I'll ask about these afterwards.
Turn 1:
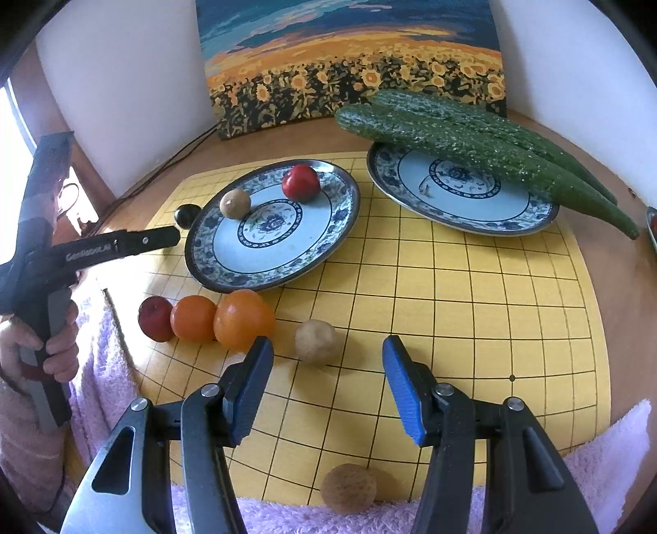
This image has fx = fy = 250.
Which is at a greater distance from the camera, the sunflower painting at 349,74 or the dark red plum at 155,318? sunflower painting
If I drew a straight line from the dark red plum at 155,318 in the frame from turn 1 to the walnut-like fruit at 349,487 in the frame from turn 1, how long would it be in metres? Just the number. 0.151
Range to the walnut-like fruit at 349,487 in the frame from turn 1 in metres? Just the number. 0.073
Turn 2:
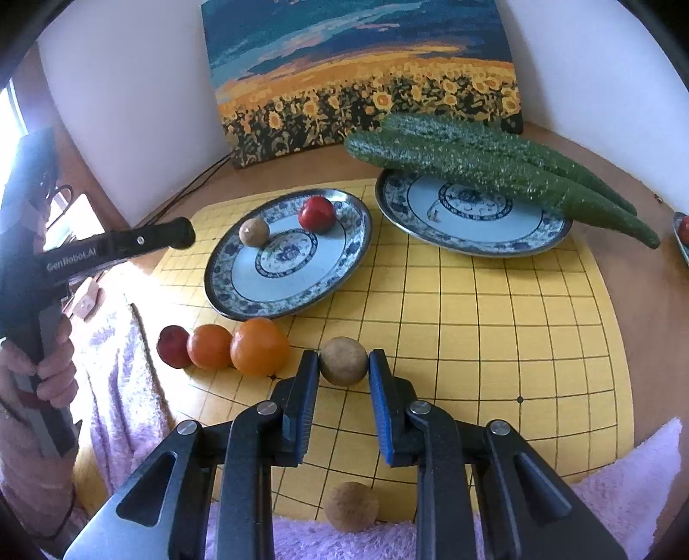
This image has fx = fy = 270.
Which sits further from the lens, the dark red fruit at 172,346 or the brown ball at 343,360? dark red fruit
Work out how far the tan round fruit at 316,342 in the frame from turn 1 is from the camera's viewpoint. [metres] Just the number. 0.115
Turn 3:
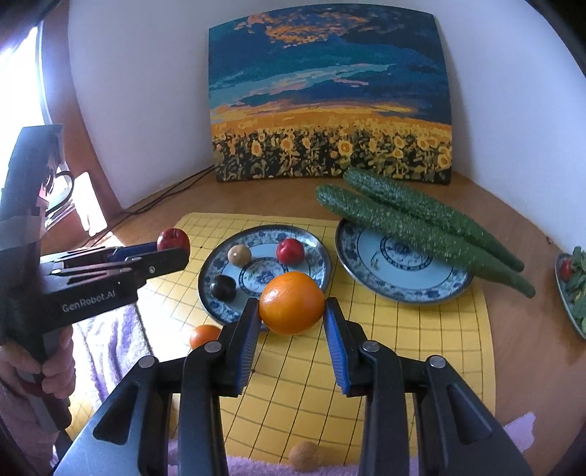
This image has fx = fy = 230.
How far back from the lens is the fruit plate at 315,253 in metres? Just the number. 0.254
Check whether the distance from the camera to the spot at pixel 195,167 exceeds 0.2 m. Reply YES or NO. YES
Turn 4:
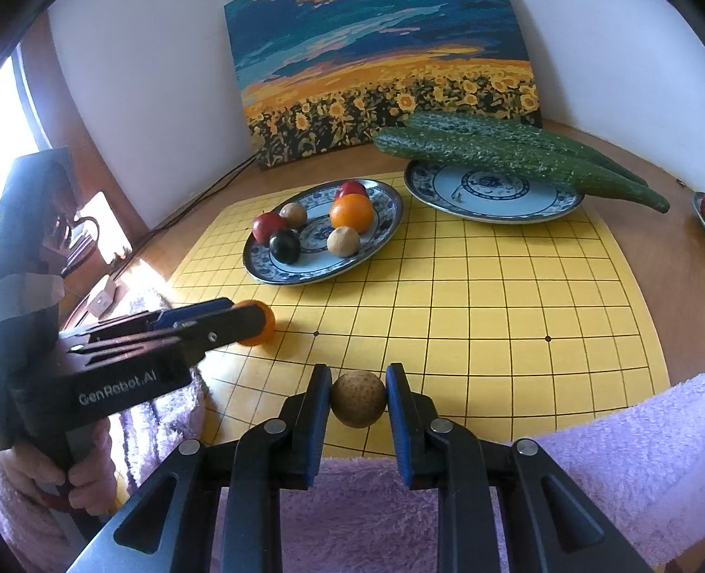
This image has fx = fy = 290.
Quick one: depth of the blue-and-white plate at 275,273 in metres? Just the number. 0.226
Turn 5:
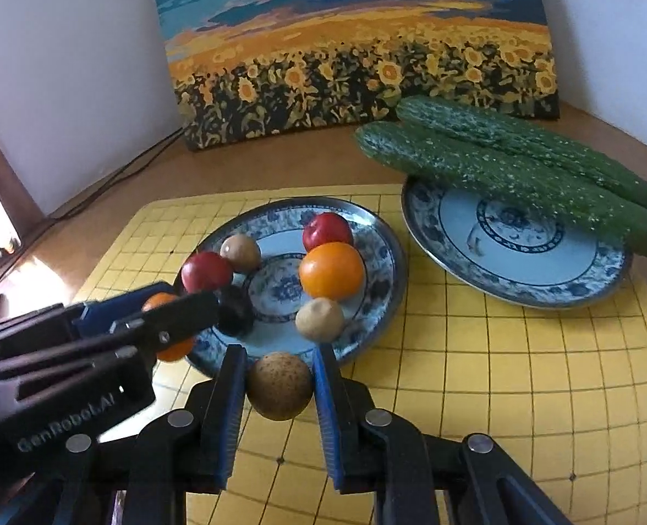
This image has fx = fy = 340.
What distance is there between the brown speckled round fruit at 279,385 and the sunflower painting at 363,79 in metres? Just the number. 0.352
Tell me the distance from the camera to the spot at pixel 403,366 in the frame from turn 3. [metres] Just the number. 0.066
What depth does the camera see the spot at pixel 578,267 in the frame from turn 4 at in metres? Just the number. 0.152
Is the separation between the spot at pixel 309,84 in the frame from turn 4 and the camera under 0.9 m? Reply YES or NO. YES
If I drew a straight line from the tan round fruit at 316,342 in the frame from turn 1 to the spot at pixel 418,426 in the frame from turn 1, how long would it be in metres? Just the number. 0.064
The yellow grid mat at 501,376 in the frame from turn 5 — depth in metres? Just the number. 0.145
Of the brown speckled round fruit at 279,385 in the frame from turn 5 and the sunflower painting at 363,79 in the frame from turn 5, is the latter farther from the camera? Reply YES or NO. YES
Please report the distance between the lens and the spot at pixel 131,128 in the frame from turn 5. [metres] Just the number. 0.438
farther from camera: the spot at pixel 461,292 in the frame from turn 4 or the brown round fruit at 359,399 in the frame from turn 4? spot at pixel 461,292 in the frame from turn 4
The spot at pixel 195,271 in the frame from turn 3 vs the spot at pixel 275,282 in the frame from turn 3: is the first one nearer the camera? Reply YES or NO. NO
